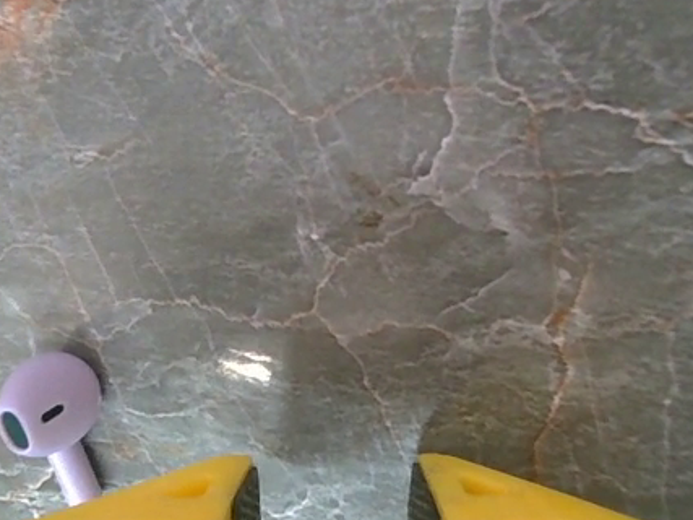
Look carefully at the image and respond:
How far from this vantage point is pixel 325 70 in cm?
7.7

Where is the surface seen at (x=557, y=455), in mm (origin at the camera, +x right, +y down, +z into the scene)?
(28, 26, 86)

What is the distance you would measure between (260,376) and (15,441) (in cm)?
4.2

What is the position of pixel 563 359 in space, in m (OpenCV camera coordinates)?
(0.027, 0.013, 0.081)

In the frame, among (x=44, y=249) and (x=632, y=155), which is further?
(x=44, y=249)

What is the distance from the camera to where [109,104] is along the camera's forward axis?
8.8 centimetres

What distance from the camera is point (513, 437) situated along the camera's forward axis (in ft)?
0.284

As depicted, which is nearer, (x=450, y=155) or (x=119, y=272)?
(x=450, y=155)

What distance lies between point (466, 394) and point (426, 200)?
0.090 feet

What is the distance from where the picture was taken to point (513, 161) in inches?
2.91

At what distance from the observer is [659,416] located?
3.13 inches

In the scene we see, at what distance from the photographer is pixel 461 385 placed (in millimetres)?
86

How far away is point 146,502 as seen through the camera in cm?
7.4

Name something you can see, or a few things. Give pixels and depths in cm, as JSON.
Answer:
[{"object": "lavender earbud", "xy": [51, 413], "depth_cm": 10.1}]

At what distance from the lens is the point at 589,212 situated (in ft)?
0.240

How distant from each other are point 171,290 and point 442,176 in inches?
1.77
